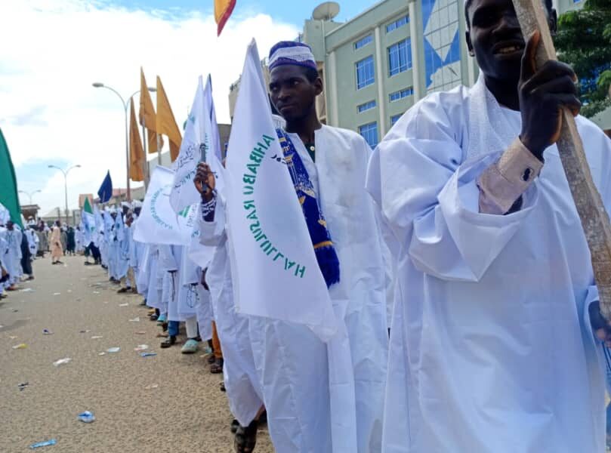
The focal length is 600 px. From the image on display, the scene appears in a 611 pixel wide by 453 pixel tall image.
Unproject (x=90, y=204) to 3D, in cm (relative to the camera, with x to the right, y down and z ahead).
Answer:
(-769, -77, 2147)

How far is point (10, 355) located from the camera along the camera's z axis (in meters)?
7.44

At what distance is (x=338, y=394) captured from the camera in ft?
8.48

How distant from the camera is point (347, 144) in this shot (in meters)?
3.01

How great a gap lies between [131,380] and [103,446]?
176cm

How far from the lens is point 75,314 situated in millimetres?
10672

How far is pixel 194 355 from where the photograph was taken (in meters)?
6.73

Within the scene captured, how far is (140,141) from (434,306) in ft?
43.0

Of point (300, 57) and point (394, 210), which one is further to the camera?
point (300, 57)

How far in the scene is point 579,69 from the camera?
11391 mm

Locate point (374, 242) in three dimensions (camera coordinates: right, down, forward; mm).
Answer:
(336, 78, 2904)

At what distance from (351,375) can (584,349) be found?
4.26 ft

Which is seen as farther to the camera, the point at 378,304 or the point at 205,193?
the point at 205,193

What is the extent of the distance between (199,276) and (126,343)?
238 cm

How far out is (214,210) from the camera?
363 cm

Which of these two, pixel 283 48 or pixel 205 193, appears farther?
pixel 205 193

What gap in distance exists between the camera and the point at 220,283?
386cm

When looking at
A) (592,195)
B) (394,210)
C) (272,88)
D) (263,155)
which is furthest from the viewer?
(272,88)

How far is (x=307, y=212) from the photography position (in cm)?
276

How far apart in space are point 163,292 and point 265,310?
5.82 metres

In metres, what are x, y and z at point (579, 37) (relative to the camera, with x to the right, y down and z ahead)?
(5.12, -3.53, 11.22)

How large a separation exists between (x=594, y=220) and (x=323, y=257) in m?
1.60

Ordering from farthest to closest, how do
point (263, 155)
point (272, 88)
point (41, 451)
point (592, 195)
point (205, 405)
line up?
point (205, 405) → point (41, 451) → point (272, 88) → point (263, 155) → point (592, 195)
